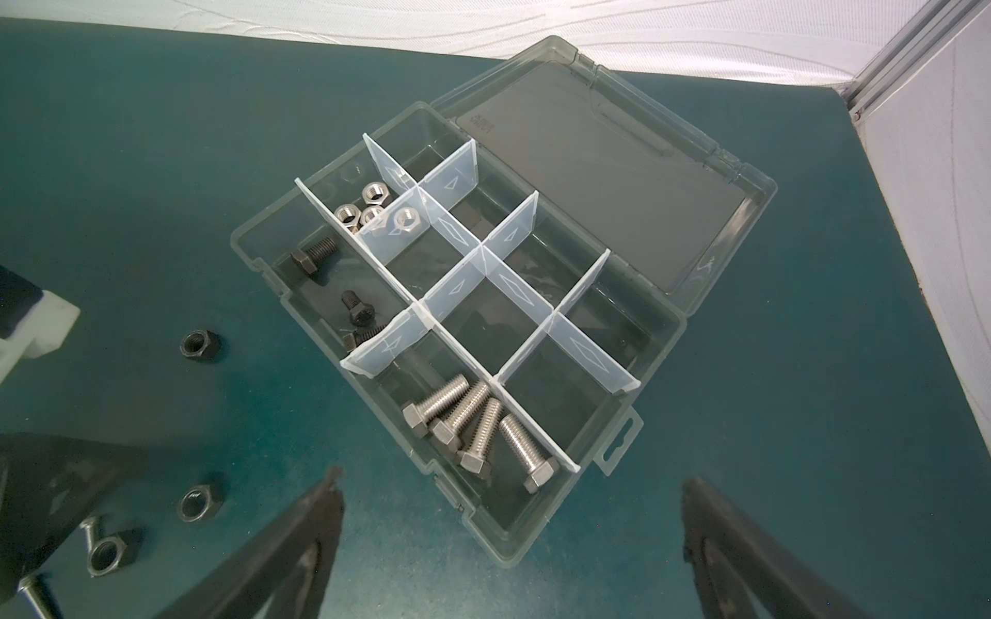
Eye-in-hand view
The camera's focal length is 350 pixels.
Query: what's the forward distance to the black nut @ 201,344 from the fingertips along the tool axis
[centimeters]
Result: Roughly 17.9 cm ahead of the tips.
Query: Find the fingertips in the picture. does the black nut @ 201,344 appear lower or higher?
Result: In the picture, the black nut @ 201,344 appears higher than the fingertips.
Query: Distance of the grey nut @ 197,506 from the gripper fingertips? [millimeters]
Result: Close to 277 mm.
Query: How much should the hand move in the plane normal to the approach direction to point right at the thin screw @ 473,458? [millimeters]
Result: The gripper should go 22 mm left and 116 mm down.
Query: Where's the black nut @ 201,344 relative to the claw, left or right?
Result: Left, that's it.
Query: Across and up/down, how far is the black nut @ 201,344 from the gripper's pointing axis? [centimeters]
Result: In the gripper frame, pointing the fingers straight at the black nut @ 201,344 calls for a shift of 24.9 cm left and 7.1 cm down.
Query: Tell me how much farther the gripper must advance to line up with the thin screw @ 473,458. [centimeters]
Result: 11.0 cm in the pointing direction.
